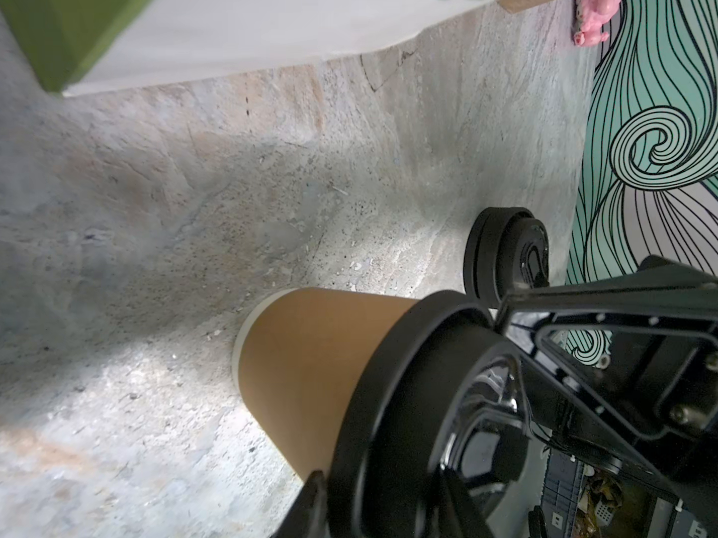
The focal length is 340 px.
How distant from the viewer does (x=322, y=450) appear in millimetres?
95

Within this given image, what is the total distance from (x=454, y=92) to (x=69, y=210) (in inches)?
9.22

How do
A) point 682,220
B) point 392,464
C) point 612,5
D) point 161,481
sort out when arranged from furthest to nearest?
point 682,220, point 612,5, point 161,481, point 392,464

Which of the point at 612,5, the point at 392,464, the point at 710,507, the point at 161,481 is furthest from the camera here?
the point at 612,5

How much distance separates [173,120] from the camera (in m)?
0.128

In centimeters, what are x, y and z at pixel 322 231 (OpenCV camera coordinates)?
(-1.9, -1.8, 18.1)

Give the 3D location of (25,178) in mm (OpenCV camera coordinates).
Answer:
(-95, -24, 104)

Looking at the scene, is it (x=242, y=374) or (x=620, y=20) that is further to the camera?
(x=620, y=20)

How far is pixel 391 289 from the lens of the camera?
22.9 cm

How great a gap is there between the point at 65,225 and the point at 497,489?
161 mm

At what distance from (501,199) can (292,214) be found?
0.242 metres

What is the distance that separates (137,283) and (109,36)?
82 mm

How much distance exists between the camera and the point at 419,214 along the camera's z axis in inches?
9.43

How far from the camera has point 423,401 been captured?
0.273 feet

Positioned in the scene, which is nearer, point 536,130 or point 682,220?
point 536,130

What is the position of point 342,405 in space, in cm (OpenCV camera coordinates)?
(-0.4, 3.6, 9.3)

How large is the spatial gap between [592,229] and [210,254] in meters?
0.653

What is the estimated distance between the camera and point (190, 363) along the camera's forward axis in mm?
142

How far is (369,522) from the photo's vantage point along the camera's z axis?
83mm

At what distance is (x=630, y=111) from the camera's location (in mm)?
528

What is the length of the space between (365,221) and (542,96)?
0.971ft

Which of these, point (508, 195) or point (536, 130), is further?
point (536, 130)

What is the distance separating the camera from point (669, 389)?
0.115 meters
